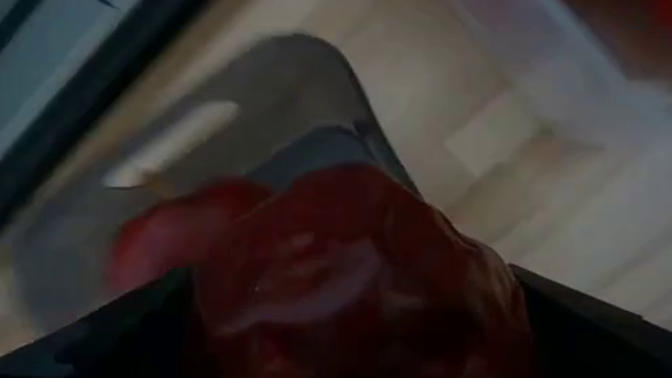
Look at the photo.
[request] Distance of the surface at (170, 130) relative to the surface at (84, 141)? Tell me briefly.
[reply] approx 50 mm
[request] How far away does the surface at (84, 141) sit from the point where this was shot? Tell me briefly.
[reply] About 227 mm from the camera.
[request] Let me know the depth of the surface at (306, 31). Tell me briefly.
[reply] Depth: 212 mm.
